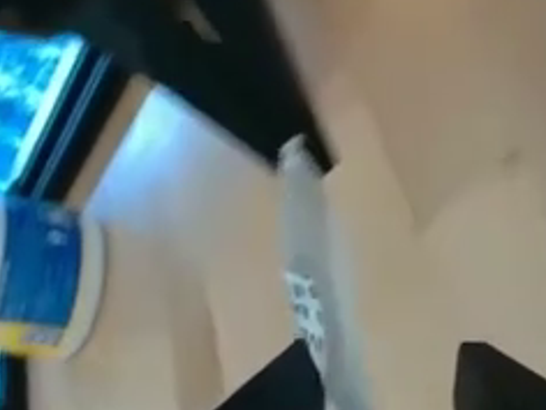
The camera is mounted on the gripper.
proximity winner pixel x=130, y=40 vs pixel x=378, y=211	pixel x=130, y=40
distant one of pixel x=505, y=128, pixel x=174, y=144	pixel x=174, y=144
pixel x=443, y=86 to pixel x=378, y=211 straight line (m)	0.052
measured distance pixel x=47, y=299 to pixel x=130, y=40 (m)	0.384
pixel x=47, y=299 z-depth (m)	0.499
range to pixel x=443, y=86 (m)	0.270
